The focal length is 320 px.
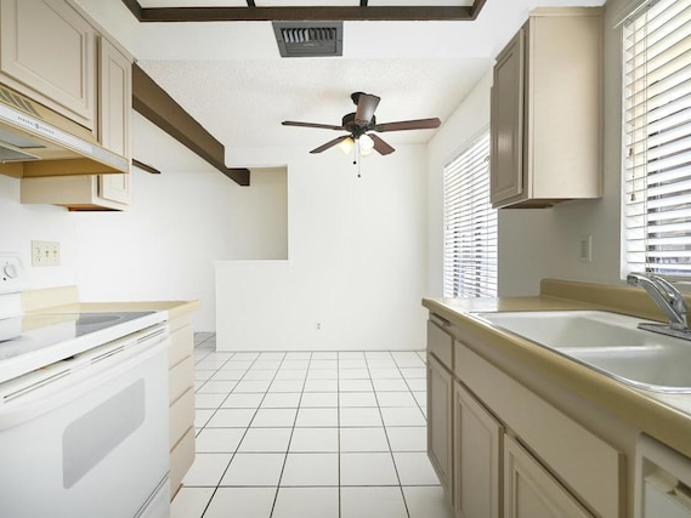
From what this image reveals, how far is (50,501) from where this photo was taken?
30.0 inches

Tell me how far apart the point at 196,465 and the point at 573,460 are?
1924 mm

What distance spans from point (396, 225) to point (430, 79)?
69.2 inches

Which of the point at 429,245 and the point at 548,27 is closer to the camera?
the point at 548,27

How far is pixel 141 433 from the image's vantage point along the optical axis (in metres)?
1.15

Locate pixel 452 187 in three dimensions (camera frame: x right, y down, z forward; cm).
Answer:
(106, -71, 327)

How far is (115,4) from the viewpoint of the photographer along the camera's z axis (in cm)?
159

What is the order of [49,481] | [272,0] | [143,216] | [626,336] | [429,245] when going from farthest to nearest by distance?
[143,216] > [429,245] > [272,0] > [626,336] > [49,481]

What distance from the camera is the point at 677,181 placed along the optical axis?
114cm

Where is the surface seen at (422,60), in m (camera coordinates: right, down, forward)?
(0.54, -1.41, 2.31)

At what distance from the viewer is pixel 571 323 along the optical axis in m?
1.29

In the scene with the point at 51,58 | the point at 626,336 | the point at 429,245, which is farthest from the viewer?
the point at 429,245

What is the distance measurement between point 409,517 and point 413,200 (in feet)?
10.5

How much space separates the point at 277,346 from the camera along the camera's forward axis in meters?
3.98

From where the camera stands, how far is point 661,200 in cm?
120

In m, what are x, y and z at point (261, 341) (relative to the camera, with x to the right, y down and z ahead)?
(-1.05, 1.03, 3.98)

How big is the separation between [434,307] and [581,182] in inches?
32.2

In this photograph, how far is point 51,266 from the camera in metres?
1.56

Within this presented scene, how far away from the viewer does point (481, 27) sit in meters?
1.83

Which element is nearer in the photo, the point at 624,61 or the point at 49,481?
the point at 49,481

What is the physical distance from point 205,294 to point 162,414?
389 cm

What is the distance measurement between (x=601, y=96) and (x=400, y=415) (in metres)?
2.21

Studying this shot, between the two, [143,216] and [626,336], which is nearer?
[626,336]
